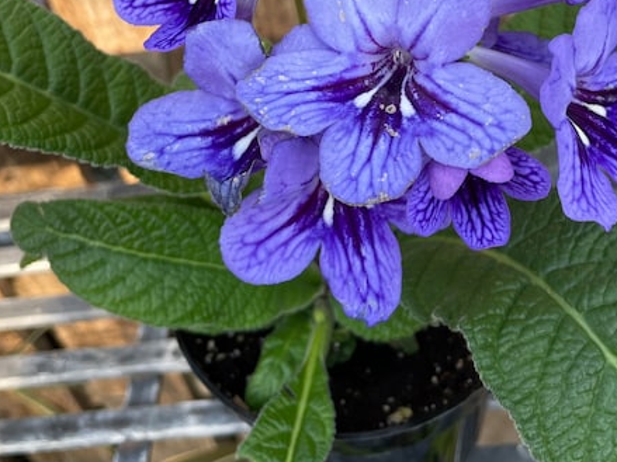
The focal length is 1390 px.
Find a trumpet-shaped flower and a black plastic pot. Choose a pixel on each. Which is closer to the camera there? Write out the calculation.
Trumpet-shaped flower: at (390, 80), depth: about 38.0 cm
Black plastic pot: at (356, 452), depth: about 48.8 cm
Depths: 38.0 < 48.8
Closer: trumpet-shaped flower
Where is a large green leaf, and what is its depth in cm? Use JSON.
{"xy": [595, 363], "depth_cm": 42.3}
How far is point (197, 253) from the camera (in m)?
0.473
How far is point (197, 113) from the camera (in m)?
0.400
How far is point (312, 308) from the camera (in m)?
0.501
